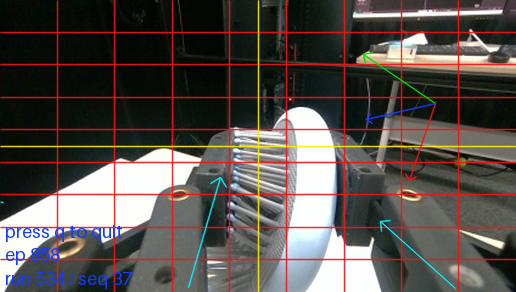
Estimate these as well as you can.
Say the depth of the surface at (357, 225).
Roughly 8.0 cm from the viewpoint.
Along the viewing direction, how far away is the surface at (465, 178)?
The depth is 160.3 cm.
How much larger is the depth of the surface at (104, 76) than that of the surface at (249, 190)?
I'd say 107.1 cm.
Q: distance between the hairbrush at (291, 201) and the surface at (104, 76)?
Close to 132.3 cm.
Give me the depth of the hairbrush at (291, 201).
I'd say 8.3 cm.
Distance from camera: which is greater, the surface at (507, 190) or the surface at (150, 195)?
It would be the surface at (507, 190).
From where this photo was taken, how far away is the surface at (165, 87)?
Depth: 145.0 cm.
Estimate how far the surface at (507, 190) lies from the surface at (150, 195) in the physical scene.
Best guess: 191.7 cm.
